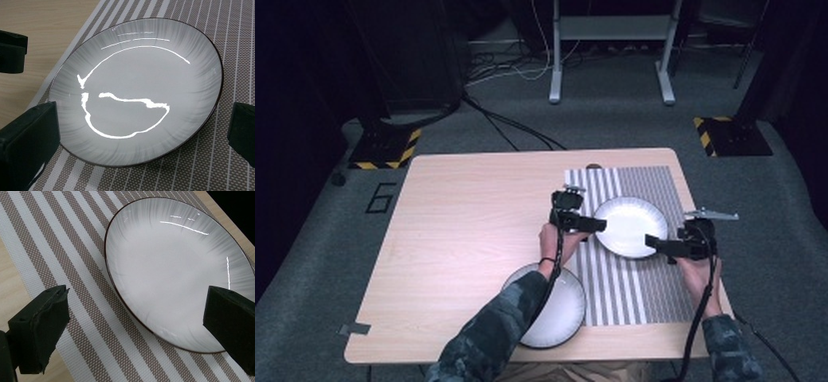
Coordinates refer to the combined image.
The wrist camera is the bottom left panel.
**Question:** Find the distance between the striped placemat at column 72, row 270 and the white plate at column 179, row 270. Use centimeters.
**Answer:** approximately 12.9 cm

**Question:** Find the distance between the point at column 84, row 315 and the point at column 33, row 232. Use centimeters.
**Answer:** approximately 10.2 cm

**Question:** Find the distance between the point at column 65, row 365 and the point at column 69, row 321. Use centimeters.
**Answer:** approximately 3.5 cm

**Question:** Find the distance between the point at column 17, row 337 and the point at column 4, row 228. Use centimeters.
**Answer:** approximately 15.4 cm

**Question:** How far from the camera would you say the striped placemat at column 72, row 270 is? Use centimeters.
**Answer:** approximately 17.2 cm

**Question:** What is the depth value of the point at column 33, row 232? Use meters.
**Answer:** approximately 0.175 m

